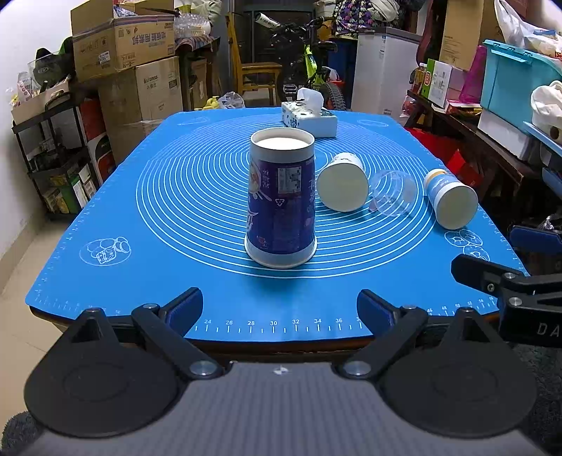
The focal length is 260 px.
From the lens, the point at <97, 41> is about 60.8 cm away.
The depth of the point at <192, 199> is 35.6 cm.
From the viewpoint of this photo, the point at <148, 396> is 4.4 cm away.
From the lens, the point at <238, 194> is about 36.4 cm away.
